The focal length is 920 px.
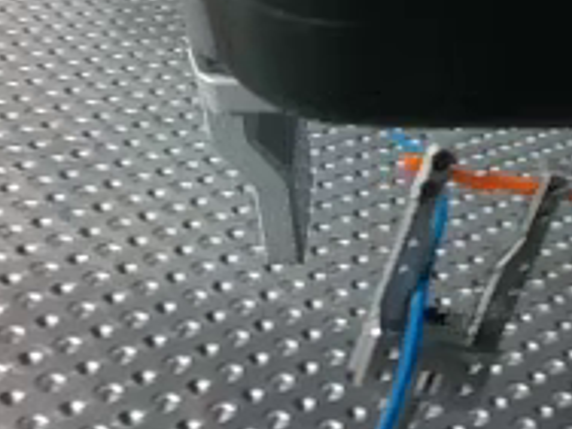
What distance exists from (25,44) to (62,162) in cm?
12.5

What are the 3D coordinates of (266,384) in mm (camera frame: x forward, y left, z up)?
(358, 7, -65)

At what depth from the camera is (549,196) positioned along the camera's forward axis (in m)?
0.187

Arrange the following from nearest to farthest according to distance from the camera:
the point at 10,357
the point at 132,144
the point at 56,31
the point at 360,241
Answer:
the point at 10,357 < the point at 360,241 < the point at 132,144 < the point at 56,31

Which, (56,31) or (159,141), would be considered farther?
(56,31)

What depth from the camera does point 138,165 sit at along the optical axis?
46.6cm

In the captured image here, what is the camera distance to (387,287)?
0.658 feet

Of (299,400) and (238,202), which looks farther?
(238,202)

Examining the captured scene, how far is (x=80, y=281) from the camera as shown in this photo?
388 millimetres

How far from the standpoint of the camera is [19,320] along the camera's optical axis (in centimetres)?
36.3

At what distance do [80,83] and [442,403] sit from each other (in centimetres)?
27.5

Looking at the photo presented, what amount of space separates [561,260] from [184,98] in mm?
229

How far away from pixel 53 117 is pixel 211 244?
0.120m

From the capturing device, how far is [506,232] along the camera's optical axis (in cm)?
48.4

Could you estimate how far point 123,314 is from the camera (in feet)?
1.234

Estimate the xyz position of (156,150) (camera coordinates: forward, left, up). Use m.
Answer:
(0.482, 0.065, 0.033)

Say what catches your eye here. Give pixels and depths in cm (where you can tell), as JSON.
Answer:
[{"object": "clip", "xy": [509, 263], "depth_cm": 19.6}, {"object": "blue cable", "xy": [409, 348]}]

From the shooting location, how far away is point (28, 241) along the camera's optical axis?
0.403 m
